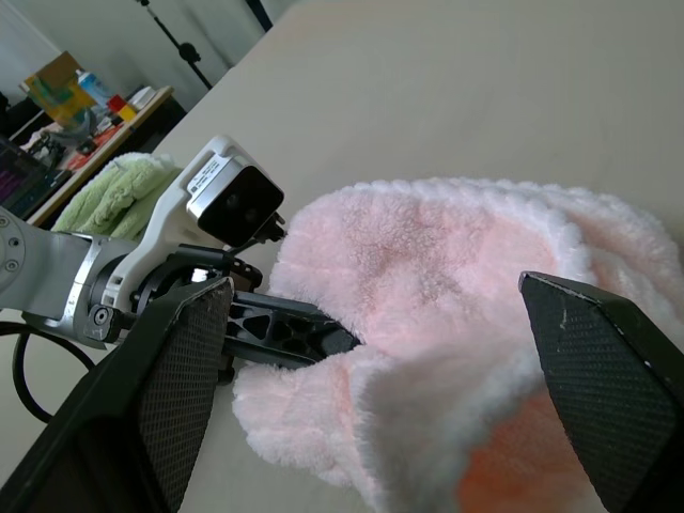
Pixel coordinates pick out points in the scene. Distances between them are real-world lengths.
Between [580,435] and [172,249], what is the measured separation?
0.596 ft

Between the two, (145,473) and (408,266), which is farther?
(408,266)

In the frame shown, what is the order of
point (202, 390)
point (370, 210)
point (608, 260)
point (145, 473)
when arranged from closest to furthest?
1. point (145, 473)
2. point (202, 390)
3. point (608, 260)
4. point (370, 210)

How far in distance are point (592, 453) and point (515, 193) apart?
82 mm

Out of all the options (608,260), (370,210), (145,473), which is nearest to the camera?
(145,473)

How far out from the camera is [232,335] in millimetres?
169

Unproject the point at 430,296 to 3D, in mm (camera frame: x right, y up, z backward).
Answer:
(28, -13, -132)

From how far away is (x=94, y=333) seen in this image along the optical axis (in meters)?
0.203

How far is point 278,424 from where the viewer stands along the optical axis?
0.138 metres

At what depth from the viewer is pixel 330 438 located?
10.9cm

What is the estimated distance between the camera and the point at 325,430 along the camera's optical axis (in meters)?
0.114

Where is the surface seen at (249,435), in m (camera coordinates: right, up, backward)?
(-0.031, -0.063, -0.145)

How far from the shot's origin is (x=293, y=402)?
0.140 metres

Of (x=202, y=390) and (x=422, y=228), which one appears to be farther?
(x=422, y=228)

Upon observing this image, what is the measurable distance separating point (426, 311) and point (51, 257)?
203mm

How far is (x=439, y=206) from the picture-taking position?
5.73 inches

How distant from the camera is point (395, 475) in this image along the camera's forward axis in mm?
85

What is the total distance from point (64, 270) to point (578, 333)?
236 millimetres

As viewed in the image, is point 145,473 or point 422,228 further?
point 422,228

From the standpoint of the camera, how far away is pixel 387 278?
14.7 centimetres

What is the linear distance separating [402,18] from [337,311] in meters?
0.382

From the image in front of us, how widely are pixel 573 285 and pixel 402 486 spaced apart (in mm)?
53

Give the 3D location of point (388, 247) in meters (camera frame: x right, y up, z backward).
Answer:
(0.017, 0.002, -0.152)
